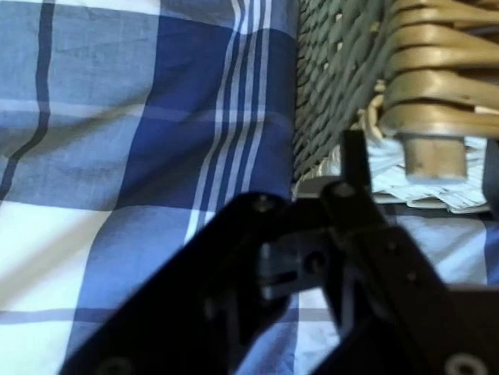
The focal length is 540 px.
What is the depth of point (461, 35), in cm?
16.0
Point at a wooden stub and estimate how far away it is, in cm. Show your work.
Position in the image: (434, 157)
Endpoints: (404, 158), (466, 160)
Size in the image = √((466 - 404)² + (160 - 158)²) = 62 px
True size ≈ 1.8 cm
Distance from the camera = focal length × true size / size in the image = 540 × 1.8 / 62 = 15.7 cm
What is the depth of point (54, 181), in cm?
38.0
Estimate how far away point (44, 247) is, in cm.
36.5
